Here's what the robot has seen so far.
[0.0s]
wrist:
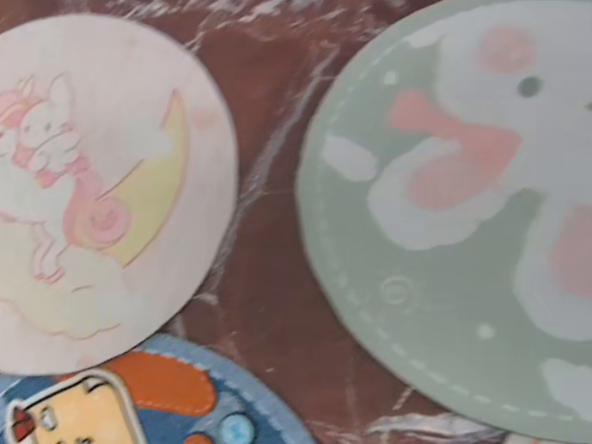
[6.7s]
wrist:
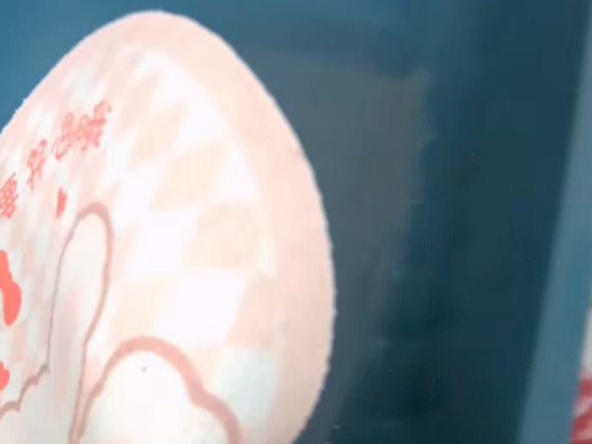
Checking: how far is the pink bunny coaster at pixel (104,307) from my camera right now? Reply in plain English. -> From the lens, the pink bunny coaster at pixel (104,307) is about 91 mm away.
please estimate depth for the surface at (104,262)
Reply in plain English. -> In camera coordinates, the surface at (104,262) has a depth of 96 mm.
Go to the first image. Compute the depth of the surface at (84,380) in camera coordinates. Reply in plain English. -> From the lens, the surface at (84,380) is about 231 mm away.
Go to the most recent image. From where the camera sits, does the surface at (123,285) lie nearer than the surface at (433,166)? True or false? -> true
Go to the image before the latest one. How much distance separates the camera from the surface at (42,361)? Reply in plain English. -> The range from the camera to the surface at (42,361) is 230 mm.
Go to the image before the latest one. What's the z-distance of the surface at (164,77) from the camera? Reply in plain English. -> The image puts the surface at (164,77) at a depth of 283 mm.
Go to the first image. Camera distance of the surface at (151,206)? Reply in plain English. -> Relative to the camera, the surface at (151,206) sits at a depth of 260 mm.
